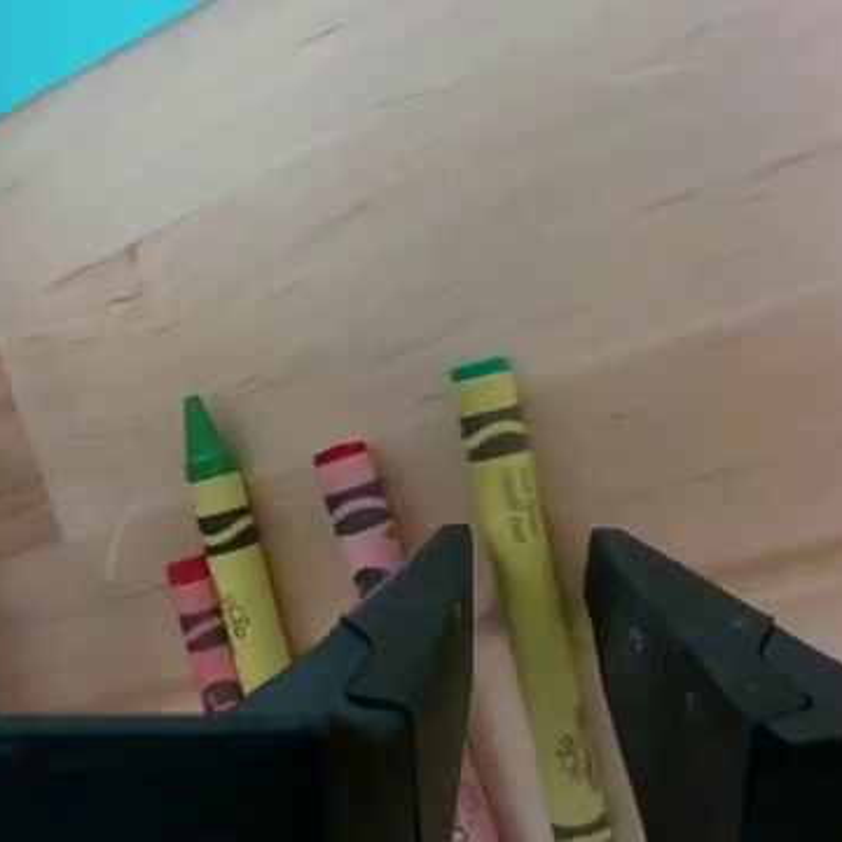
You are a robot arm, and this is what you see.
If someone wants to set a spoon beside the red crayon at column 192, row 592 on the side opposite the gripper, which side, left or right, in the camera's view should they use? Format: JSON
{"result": "left"}

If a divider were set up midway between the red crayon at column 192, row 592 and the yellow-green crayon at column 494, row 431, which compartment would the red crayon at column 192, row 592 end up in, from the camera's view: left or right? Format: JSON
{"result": "left"}

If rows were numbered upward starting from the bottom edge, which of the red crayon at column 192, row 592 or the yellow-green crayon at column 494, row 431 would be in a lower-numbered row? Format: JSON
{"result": "the red crayon"}

